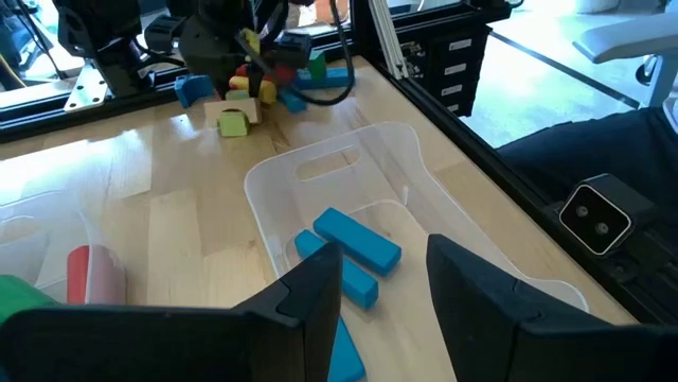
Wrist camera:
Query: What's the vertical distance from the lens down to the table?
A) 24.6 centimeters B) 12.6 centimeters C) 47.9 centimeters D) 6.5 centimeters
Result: A) 24.6 centimeters
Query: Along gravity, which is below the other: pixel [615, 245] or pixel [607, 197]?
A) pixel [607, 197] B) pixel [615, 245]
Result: B) pixel [615, 245]
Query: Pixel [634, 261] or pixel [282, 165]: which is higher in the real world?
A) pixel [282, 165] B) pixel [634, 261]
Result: A) pixel [282, 165]
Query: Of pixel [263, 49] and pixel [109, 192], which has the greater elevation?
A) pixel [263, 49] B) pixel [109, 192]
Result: A) pixel [263, 49]
